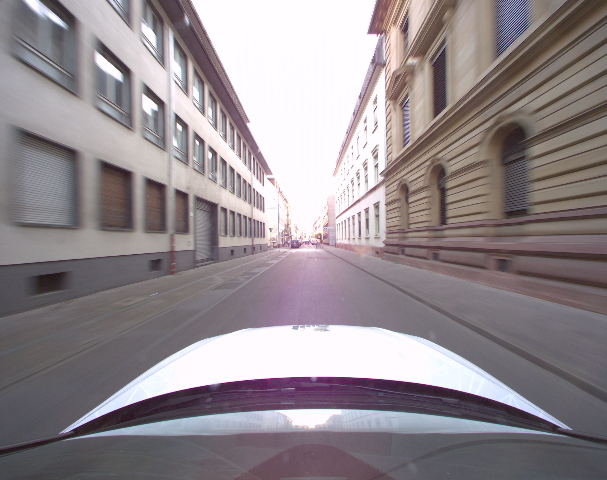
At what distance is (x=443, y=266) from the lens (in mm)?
8756

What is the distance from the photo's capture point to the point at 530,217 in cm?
541

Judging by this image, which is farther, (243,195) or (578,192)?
(243,195)

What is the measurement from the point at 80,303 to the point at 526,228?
1111 cm

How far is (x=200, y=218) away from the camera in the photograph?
13.5 m

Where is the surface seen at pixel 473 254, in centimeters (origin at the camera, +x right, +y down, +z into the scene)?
(524, 51, 718)

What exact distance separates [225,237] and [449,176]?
14.1m

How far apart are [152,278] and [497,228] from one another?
472 inches

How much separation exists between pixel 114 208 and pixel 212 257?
814 cm

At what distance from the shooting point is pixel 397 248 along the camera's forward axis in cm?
1322

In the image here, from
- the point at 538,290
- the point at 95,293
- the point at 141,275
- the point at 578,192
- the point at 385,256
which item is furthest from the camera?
the point at 385,256

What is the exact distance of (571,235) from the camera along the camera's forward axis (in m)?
4.63

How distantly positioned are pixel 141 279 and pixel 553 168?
39.9 feet

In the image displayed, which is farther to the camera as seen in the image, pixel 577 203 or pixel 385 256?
pixel 385 256

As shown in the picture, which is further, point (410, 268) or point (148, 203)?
point (410, 268)

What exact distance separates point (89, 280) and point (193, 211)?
246 inches

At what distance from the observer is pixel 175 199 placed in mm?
10624

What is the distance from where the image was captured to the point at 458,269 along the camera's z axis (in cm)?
783

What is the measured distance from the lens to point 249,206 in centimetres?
2374

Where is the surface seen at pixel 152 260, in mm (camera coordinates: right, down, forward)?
(-5999, 817, 8781)

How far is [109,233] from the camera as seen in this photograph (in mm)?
6872

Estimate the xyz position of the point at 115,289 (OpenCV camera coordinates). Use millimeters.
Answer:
(-5967, 1548, 7040)

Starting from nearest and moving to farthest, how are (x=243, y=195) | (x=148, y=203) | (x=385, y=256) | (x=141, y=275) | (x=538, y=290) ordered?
(x=538, y=290), (x=141, y=275), (x=148, y=203), (x=385, y=256), (x=243, y=195)
